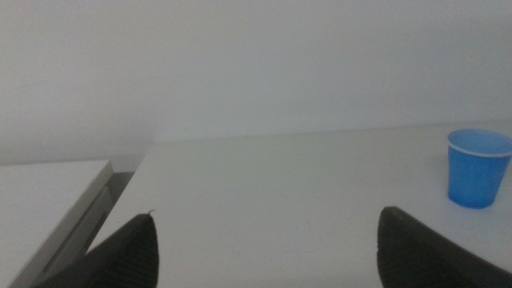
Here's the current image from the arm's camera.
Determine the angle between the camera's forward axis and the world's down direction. 65°
